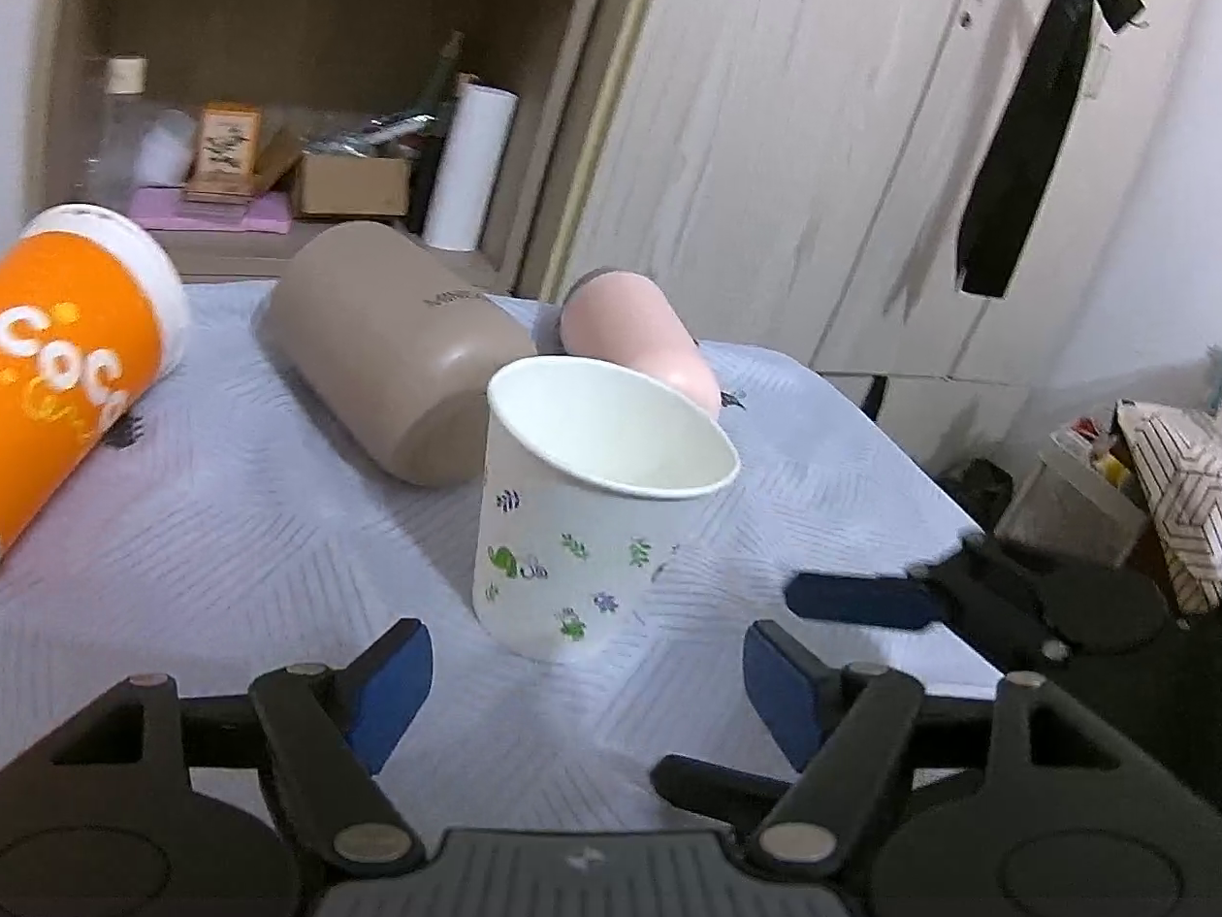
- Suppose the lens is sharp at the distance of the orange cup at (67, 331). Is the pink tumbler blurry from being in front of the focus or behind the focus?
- Behind the focus.
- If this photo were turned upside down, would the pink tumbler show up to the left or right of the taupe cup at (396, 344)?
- Left.
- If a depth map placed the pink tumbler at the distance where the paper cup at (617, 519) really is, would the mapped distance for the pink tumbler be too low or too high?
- Too low.
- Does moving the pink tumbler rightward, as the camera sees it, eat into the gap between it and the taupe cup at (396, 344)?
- No.
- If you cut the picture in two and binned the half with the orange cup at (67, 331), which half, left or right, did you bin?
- Left.
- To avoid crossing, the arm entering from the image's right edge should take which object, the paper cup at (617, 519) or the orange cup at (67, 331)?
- The paper cup.
